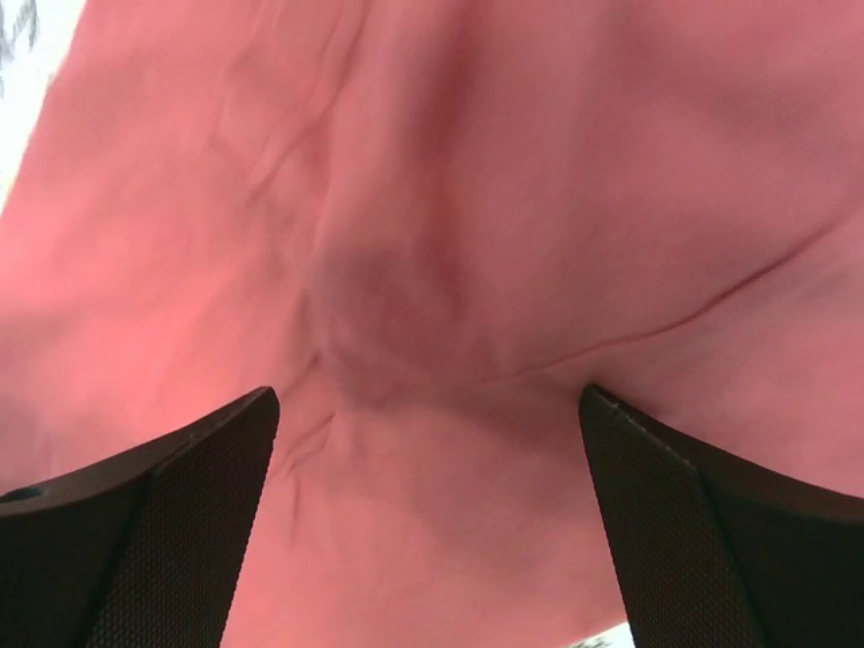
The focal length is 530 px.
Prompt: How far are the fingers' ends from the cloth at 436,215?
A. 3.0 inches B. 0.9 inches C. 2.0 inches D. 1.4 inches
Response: C

